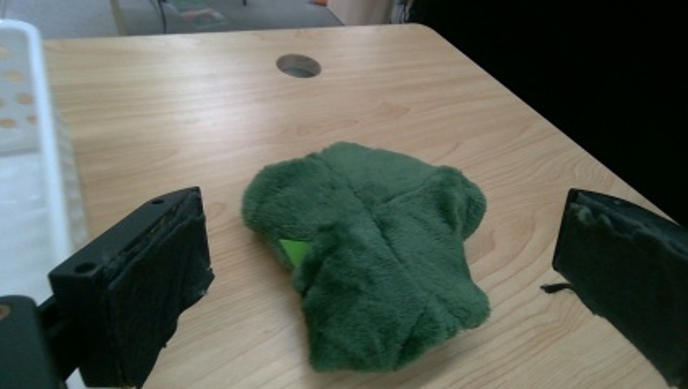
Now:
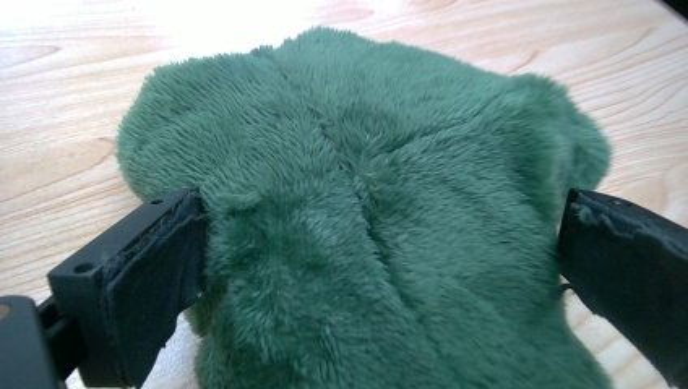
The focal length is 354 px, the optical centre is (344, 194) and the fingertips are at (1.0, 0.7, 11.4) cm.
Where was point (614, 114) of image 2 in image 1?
[505, 179]
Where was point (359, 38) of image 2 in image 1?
[361, 147]
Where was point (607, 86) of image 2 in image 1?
[502, 162]
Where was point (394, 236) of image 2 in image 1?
[391, 236]
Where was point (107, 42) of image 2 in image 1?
[205, 147]
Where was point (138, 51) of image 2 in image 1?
[223, 151]
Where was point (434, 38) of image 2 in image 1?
[396, 136]
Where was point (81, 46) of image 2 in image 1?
[190, 149]
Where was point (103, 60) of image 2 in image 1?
[204, 157]
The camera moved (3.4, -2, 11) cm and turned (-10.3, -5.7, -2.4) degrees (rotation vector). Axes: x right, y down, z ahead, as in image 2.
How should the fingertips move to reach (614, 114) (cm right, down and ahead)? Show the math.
Same point in image 1: (505, 179)
Lens distortion: small
Corrected for the turn = (505, 179) rotated by (10.3, 5.7, 2.4) degrees = (556, 120)
Disparity in x = 556 - 614 = -58 px
Pixels from centre = 556 - 344 = 212 px
Depth = (focal length * move right - pixels from centre * move ahead) / disparity = (354 * 3.4 - 212 * 11) / (-58) = (1203.6 - 2332) / (-58) = -1128.4 / (-58) = 19.5 cm
Right of the camera: about 15.1 cm
Down from the camera: about -4.5 cm
From the fingertips = (right, down, depth) - fingertips = (15.1, -4.5, 19.5) - (1.0, 0.7, 11.4) = (14.1, -5.2, 8.1) cm
Between the fingers? no
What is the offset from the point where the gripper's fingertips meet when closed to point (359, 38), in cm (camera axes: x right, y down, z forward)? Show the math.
Same point in image 1: (361, 147)
Lens distortion: small
Corrected for the turn = (361, 147) rotated by (10.3, 5.7, 2.4) degrees = (402, 81)
Disparity in x = 402 - 359 = 43 px
Pixels from centre = 402 - 344 = 58 px
Depth = (focal length * move right - pixels from centre * move ahead) / disparity = (354 * 3.4 - 58 * 11) / 43 = (1203.6 - 638) / 43 = 565.6 / 43 = 13.2 cm
Right of the camera = (x - centre x) * depth / focal length = (359 - 344) * 13.2 / 354 = 0.6 cm
Down from the camera = (y - centre y) * depth / focal length = (38 - 194) * 13.2 / 354 = -5.8 cm
From the fingertips = (right, down, depth) - fingertips = (0.6, -5.8, 13.2) - (1.0, 0.7, 11.4) = (-0.4, -6.5, 1.8) cm
Between the fingers? no
